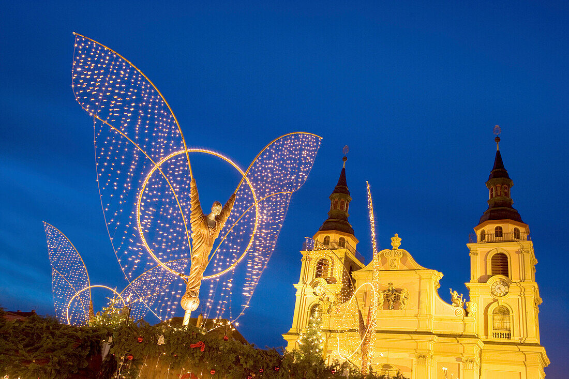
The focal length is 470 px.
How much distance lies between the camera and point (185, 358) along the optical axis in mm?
7879

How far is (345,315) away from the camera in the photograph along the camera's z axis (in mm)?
31547

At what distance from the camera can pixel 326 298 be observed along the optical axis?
33.6 m

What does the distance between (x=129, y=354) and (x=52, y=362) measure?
1259 mm

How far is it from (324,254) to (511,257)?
1293 centimetres

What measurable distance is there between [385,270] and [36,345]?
27953 millimetres

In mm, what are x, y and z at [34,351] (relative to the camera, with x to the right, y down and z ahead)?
(-3652, 2364, 6793)

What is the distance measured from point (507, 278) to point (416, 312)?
20.5 ft

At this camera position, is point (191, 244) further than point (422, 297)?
No

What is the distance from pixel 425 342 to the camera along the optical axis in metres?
28.6

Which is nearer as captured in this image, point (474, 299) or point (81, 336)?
point (81, 336)

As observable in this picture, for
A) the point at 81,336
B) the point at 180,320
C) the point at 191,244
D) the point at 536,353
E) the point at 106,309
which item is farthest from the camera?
the point at 180,320

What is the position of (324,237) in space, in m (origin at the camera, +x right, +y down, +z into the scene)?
(3.25, 3.86, 37.75)

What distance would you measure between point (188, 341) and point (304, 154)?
6586 mm

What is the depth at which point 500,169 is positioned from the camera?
3603 centimetres

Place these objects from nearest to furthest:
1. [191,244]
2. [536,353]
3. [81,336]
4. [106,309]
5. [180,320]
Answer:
[81,336]
[106,309]
[191,244]
[536,353]
[180,320]

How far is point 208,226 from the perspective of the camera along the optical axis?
11.1 meters

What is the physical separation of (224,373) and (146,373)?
1.39m

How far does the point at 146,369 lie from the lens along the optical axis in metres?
8.09

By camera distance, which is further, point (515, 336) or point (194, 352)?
point (515, 336)

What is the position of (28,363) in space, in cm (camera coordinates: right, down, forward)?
(-371, 252, 673)

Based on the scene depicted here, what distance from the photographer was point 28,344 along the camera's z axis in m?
6.85

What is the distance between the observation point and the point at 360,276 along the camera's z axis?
110 ft
